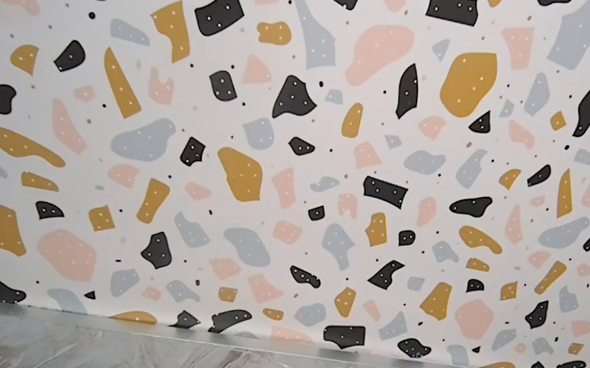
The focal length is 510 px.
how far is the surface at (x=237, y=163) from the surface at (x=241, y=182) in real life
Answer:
20 mm
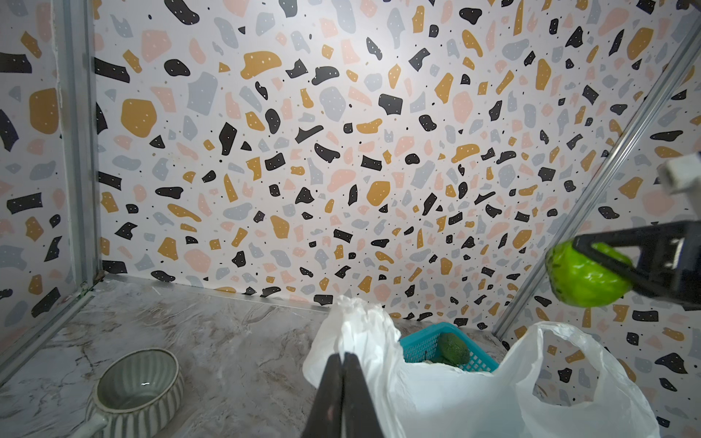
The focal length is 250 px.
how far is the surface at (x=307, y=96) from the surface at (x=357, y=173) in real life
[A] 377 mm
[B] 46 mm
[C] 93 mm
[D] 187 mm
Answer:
D
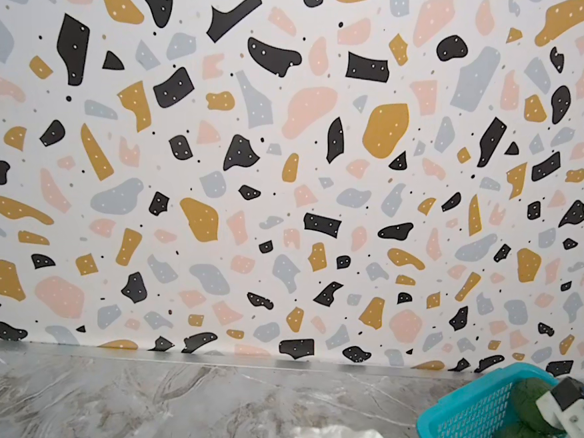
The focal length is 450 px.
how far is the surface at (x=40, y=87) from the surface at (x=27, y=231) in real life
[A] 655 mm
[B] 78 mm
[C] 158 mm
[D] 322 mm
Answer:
C
